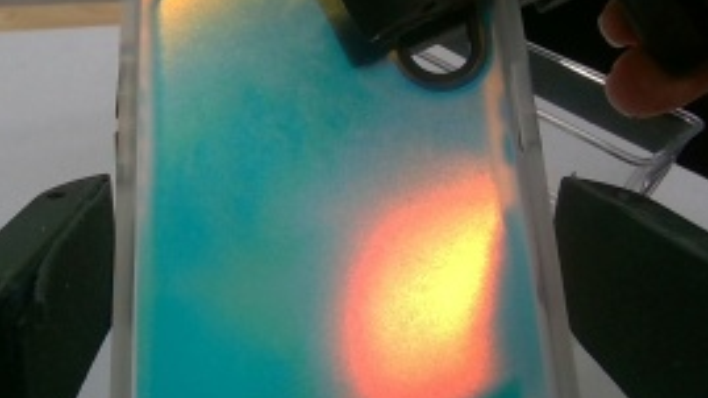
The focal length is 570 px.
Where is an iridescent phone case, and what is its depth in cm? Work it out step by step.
Position in the image: (346, 386)
Edge pixels: (119, 212), (546, 212)
Size in pixels = 546 − 119 = 427 px
Actual size ≈ 6.5 cm
Depth = focal length × actual size / size in pixels = 570 × 6.5 / 427 = 8.7 cm
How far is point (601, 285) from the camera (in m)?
0.082
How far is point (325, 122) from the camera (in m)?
0.092
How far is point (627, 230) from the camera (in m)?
0.077
